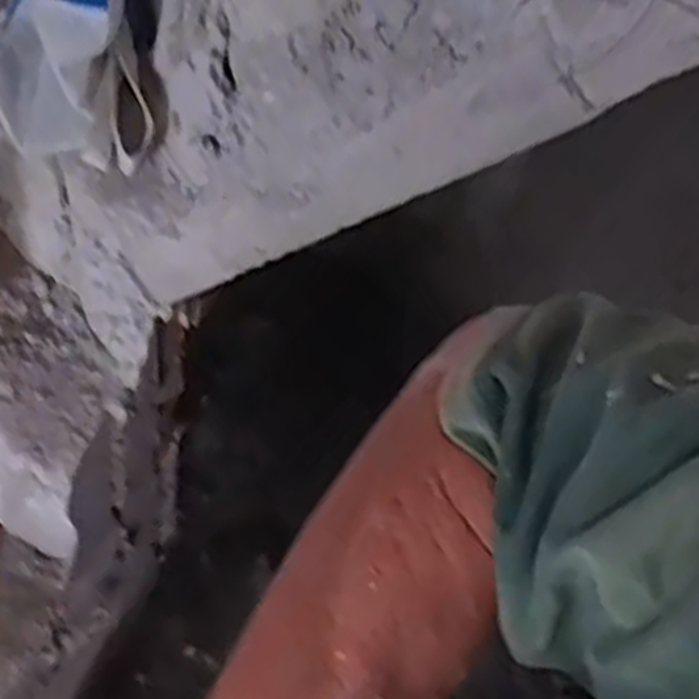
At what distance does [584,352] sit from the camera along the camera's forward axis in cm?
30.4

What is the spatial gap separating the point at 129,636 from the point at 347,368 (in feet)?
2.10

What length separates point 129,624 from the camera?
1.34m

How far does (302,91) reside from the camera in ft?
2.63

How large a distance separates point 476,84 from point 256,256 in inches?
10.46

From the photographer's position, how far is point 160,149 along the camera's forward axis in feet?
3.23

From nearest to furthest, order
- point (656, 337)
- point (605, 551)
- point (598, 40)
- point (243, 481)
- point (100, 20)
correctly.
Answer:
point (605, 551) < point (656, 337) < point (598, 40) < point (100, 20) < point (243, 481)

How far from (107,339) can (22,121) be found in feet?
0.74

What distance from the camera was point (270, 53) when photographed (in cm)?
79.2

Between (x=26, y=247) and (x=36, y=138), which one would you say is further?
(x=26, y=247)

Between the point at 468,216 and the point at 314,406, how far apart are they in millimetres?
436

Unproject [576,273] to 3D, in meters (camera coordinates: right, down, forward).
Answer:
(0.348, -0.114, 1.639)

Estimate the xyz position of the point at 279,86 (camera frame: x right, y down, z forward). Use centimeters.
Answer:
(-5.5, -20.0, 80.8)

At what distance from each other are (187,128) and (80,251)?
213 mm

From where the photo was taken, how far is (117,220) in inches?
38.19

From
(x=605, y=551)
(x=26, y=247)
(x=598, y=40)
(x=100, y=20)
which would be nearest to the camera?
(x=605, y=551)

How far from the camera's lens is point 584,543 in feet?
0.89

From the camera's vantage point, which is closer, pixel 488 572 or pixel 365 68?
pixel 488 572

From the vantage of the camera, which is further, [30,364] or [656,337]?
[30,364]

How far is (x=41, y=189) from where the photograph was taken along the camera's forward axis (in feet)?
3.32

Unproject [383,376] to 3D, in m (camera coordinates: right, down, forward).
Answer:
(0.057, 0.047, 1.783)

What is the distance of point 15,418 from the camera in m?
0.98

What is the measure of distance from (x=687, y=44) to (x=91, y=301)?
618mm
